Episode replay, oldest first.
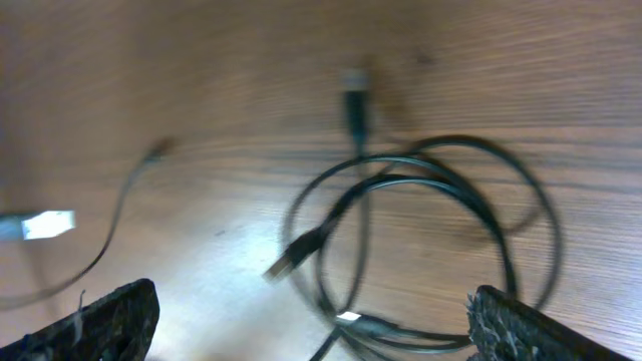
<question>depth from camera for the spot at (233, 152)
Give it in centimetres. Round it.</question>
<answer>Approximately 26 cm.</answer>
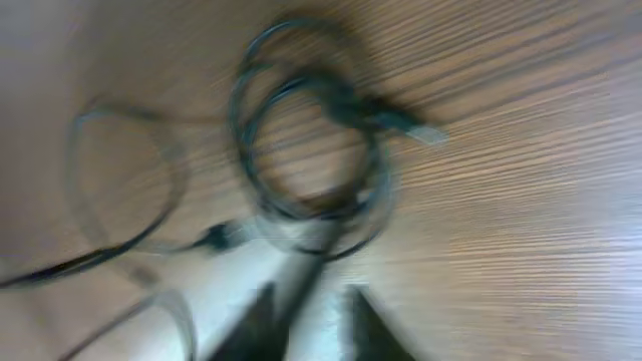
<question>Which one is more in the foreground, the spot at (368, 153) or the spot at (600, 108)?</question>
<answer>The spot at (600, 108) is closer to the camera.</answer>
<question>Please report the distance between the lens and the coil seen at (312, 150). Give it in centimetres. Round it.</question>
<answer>I'd say 19 cm.</answer>
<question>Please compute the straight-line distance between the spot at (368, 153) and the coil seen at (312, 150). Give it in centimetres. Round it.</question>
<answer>approx 4 cm</answer>
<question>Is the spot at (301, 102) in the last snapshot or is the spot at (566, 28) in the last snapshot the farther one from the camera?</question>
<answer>The spot at (301, 102) in the last snapshot is further.</answer>
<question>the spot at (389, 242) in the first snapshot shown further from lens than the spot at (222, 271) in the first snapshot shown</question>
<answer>Nope</answer>
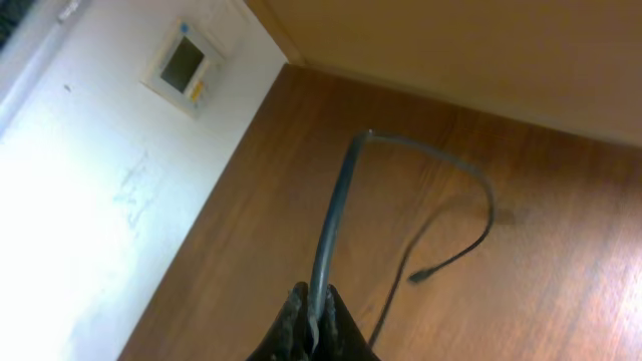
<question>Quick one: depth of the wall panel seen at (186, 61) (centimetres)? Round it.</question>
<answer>About 55 cm.</answer>
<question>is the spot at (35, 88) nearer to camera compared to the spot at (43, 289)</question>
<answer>Yep</answer>
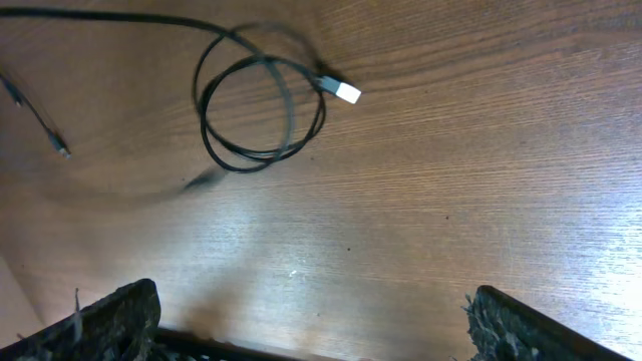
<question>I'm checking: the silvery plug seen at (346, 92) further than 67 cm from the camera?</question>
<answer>Nope</answer>
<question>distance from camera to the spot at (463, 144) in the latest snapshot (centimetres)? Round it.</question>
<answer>Depth: 25 cm.</answer>
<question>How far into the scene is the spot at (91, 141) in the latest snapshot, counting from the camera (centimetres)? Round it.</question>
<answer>It's roughly 46 cm from the lens.</answer>
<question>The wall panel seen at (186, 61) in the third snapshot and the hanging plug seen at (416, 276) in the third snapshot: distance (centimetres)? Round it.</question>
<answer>Roughly 52 cm in a straight line.</answer>
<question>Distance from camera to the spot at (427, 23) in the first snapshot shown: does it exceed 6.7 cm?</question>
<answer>Yep</answer>
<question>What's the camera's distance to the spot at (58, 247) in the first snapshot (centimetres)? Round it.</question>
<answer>Roughly 61 cm.</answer>
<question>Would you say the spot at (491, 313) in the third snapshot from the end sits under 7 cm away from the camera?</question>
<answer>Nope</answer>
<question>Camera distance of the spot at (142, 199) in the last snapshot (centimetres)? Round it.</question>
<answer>Depth: 45 cm.</answer>
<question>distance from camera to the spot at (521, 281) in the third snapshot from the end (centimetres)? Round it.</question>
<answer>16 cm.</answer>
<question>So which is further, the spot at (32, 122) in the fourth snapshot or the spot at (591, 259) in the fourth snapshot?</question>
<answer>The spot at (32, 122) in the fourth snapshot, I'd say.</answer>
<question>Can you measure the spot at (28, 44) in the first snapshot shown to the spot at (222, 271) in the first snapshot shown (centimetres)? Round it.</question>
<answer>Roughly 39 cm in a straight line.</answer>
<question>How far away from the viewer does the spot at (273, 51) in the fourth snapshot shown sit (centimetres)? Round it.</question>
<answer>Depth: 29 cm.</answer>
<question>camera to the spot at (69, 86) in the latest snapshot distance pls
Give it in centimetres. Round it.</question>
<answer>Maybe 44 cm.</answer>
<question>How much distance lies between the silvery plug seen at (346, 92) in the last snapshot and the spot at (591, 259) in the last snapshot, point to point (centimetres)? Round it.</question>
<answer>Roughly 22 cm in a straight line.</answer>
